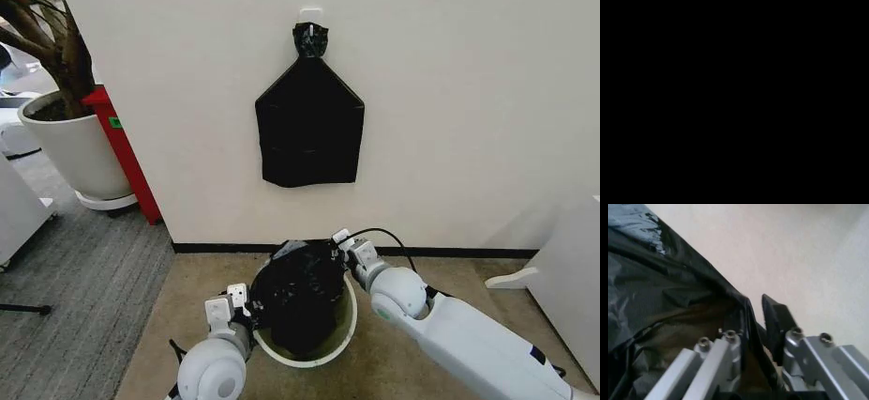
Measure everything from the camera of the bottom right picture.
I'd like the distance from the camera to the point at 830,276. approx. 10.8 in
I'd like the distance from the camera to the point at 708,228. approx. 15.1 in
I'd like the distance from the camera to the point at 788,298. approx. 14.0 in
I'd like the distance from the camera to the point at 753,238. approx. 13.1 in
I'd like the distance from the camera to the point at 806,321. approx. 14.0 in
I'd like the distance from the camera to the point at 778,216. approx. 11.0 in
